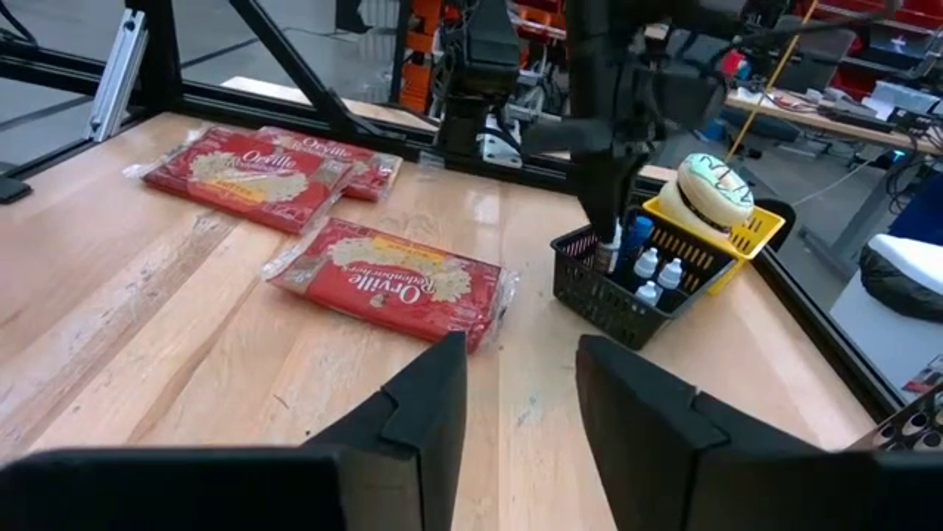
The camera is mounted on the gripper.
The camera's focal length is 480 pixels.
[request] Is the red food packet at (x=414, y=288) to the gripper's left or to its right?
[reply] Left.
[request] In the direction the fingers point, how far is the red food packet at (x=414, y=288) ahead of the jaws?
[reply] Around 23.7 cm.
